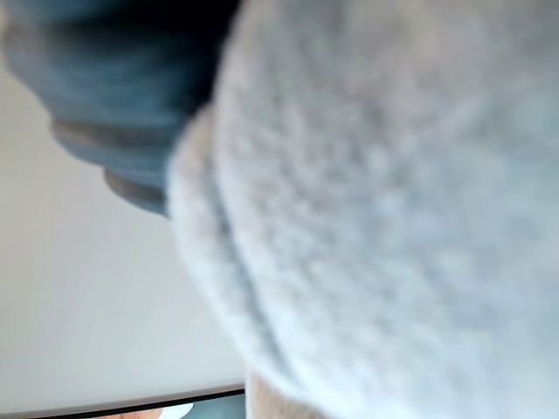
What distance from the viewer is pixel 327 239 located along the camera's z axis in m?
0.074

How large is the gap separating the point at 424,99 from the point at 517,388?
0.222 feet

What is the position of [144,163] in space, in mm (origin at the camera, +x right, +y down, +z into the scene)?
(-29, -14, 64)

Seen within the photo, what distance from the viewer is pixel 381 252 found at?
0.230ft

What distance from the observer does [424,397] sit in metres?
0.073

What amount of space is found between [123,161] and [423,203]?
7.1 centimetres

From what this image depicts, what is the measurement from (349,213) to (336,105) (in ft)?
0.089

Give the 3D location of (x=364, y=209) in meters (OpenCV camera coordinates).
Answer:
(0.024, -0.004, 0.069)

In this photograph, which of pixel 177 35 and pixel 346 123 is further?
pixel 346 123

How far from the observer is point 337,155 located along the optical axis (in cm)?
6.9

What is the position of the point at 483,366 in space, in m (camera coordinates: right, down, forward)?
(0.050, 0.033, 0.064)

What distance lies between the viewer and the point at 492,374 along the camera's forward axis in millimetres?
63

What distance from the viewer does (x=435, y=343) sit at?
0.069 meters

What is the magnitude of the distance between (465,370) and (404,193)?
0.046 meters

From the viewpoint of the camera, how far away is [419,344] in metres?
0.070

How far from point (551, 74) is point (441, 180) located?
26 mm

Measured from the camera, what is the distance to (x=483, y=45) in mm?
55

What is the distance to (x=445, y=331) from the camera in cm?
6.7

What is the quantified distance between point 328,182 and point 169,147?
0.039m

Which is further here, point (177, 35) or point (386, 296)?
point (386, 296)
